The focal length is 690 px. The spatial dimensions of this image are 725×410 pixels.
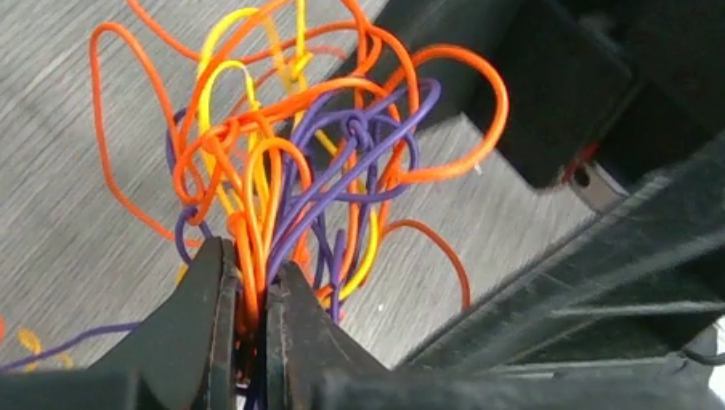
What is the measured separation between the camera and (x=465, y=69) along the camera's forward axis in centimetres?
19.7

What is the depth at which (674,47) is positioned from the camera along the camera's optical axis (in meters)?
0.166

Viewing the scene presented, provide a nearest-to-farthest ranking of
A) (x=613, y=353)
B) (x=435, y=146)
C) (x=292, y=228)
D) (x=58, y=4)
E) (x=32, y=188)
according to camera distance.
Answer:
(x=292, y=228) < (x=613, y=353) < (x=32, y=188) < (x=58, y=4) < (x=435, y=146)

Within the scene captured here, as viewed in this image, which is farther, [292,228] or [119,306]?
[119,306]

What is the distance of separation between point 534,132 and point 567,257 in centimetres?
6.8

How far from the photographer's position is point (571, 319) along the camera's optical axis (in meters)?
0.153

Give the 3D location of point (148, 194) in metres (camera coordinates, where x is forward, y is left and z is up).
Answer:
(0.269, 0.086, 0.004)

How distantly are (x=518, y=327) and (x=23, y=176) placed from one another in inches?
7.31

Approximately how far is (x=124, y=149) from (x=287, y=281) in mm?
172

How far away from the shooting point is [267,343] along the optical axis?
0.103m

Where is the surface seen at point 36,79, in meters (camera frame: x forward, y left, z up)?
(0.253, 0.126, 0.049)

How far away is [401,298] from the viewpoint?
0.334 m

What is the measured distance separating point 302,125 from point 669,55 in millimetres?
86

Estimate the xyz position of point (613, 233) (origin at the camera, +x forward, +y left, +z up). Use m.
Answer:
(0.142, -0.048, -0.005)

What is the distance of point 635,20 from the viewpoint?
17.2cm

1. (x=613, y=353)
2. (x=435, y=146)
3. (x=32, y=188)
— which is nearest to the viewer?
(x=613, y=353)

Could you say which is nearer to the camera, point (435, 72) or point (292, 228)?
point (292, 228)

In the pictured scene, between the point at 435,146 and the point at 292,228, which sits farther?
the point at 435,146

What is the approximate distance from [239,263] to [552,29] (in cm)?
11.0

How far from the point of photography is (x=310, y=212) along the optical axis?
0.454ft

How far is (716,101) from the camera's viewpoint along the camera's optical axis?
0.535 ft

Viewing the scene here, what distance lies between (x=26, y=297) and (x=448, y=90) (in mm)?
158

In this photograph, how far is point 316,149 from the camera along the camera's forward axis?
159mm
